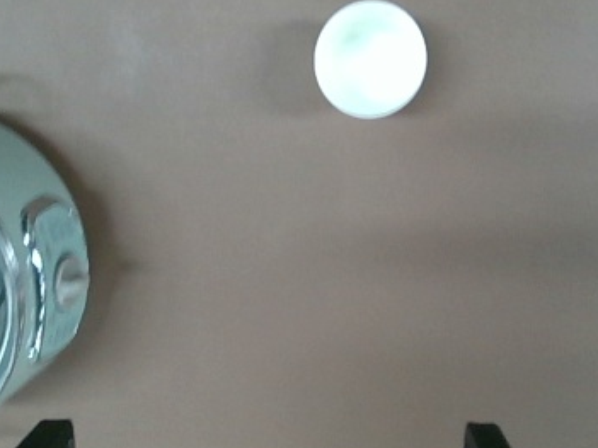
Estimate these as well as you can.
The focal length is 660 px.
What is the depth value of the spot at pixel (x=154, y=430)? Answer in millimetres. 606 millimetres
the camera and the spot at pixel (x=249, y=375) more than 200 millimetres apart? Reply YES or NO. YES
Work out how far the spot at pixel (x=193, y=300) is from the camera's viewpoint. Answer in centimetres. 58 centimetres
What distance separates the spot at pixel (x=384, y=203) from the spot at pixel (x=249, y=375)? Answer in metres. 0.19 metres
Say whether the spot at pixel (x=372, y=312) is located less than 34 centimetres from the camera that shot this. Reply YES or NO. NO
